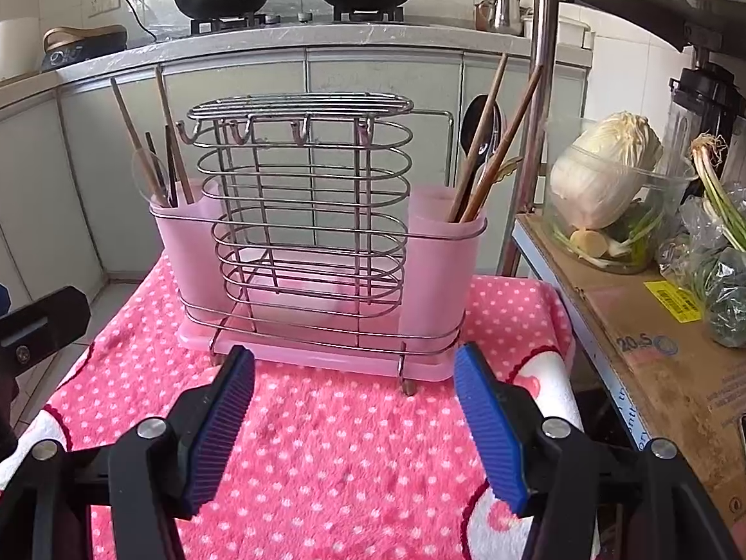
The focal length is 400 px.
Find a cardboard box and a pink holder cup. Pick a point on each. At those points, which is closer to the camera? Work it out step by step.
Cardboard box: pixel (679, 356), depth ≈ 30.1 cm
Pink holder cup: pixel (440, 248), depth ≈ 26.9 cm
Compare the depths: 26.9 < 30.1
Closer: pink holder cup
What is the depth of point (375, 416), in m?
0.321
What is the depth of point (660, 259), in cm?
41.6
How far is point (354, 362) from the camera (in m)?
0.332
